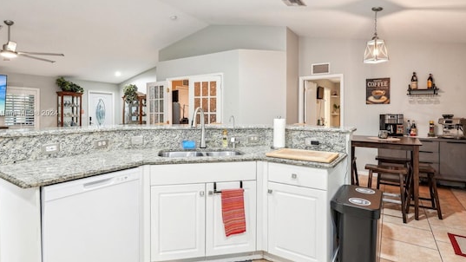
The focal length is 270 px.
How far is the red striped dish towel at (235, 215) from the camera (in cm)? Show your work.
Endpoints: (231, 189), (234, 235)
True size: about 35.7 cm
Size in the image = sqrt((234 - 231)^2 + (235 - 189)^2) = 46 px
Depth = focal length * true size / size in the image = 270 * 35.7 / 46 = 209.5 cm
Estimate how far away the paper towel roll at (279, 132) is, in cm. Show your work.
Endpoints: (279, 117), (278, 148)
True size: about 29.7 cm
Size in the image = sqrt((279 - 278)^2 + (148 - 117)^2) = 31 px
Depth = focal length * true size / size in the image = 270 * 29.7 / 31 = 258.7 cm
